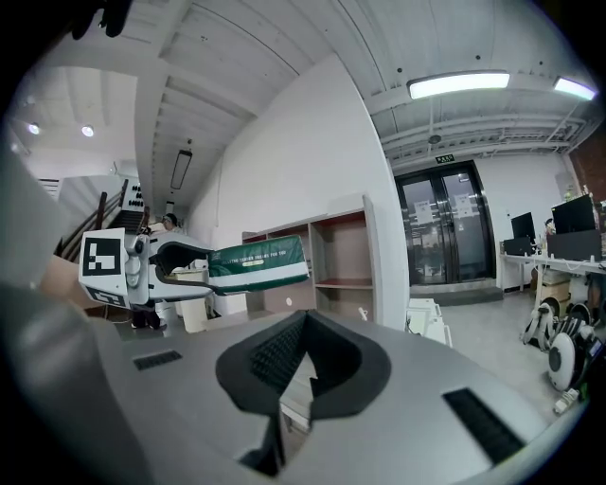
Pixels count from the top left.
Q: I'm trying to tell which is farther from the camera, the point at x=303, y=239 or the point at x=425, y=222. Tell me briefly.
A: I'd go with the point at x=425, y=222.
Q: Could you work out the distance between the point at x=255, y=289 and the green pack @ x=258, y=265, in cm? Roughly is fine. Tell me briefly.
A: Around 4 centimeters, point to point.
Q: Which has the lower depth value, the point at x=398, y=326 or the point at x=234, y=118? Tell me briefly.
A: The point at x=398, y=326 is closer to the camera.
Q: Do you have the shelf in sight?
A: Yes.
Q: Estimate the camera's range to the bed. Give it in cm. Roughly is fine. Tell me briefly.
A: I don't see any bed in this image.
